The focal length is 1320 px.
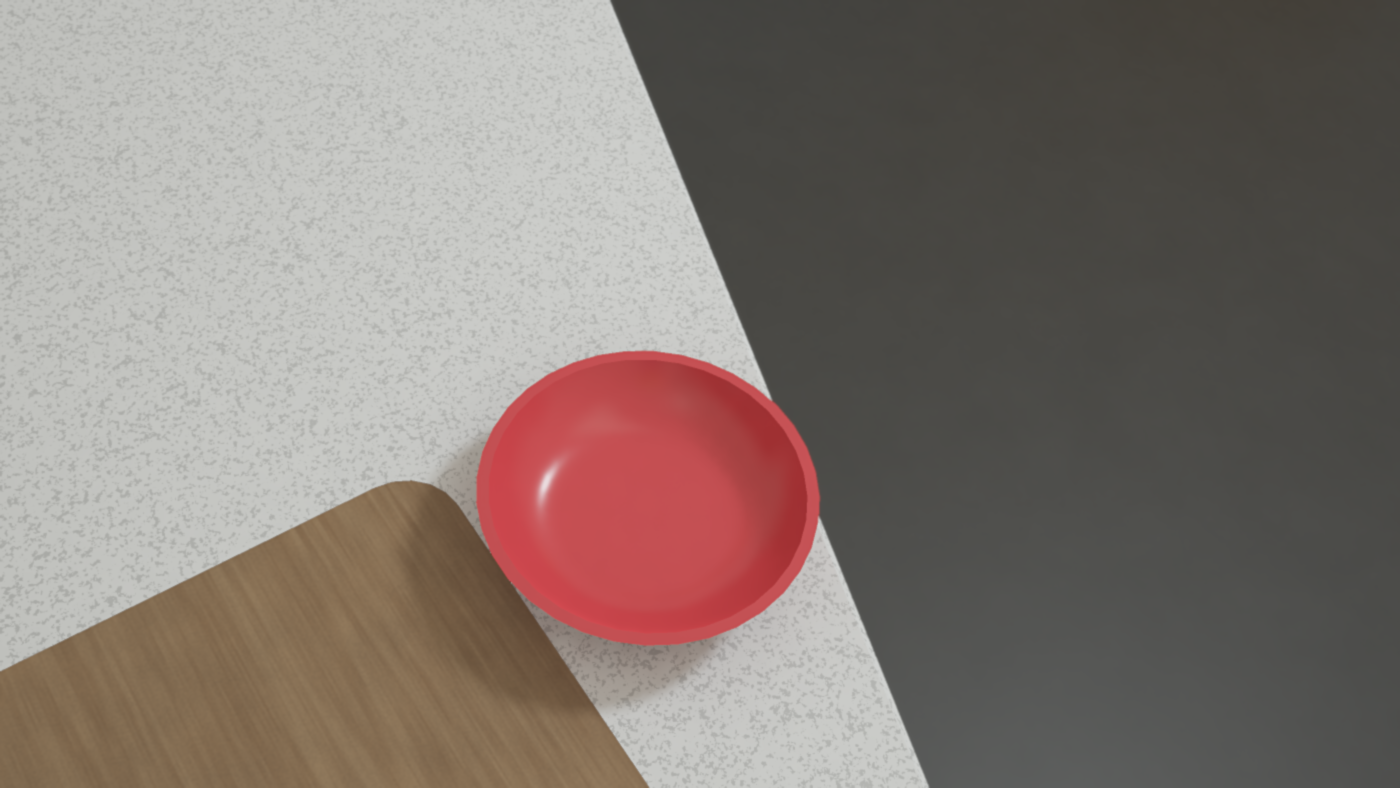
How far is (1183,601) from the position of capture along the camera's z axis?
3.634 ft

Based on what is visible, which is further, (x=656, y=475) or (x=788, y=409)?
(x=788, y=409)

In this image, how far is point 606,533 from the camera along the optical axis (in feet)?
1.09

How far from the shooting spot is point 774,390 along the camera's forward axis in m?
1.19

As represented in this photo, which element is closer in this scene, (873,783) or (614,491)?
(873,783)

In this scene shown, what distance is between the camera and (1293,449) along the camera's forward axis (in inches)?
47.85

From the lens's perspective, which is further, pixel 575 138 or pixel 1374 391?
pixel 1374 391

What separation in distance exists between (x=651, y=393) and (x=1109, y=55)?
4.364 ft

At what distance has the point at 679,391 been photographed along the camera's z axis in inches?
13.76

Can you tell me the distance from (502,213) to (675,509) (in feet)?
0.38

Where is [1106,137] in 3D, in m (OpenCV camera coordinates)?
(0.444, -0.280, 1.440)

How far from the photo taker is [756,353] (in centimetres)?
121.2

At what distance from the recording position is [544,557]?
12.71 inches

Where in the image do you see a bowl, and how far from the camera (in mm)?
(647,497), 339 mm

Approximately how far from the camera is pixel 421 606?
1.045 ft

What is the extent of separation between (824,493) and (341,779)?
859 millimetres

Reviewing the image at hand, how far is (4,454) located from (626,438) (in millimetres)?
156

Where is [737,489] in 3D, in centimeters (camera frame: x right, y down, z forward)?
(1.0, 2.5, 34.2)
